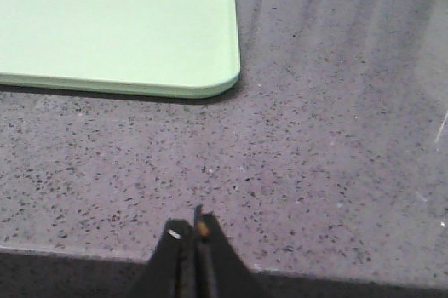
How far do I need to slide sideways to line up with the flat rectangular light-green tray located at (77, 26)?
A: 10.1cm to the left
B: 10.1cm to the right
A
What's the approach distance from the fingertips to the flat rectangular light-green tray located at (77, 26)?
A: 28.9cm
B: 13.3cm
A
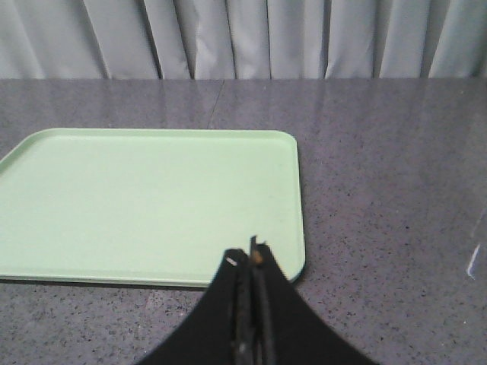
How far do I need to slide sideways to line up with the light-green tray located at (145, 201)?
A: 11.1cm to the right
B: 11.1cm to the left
B
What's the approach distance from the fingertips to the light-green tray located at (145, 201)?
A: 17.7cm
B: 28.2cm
B
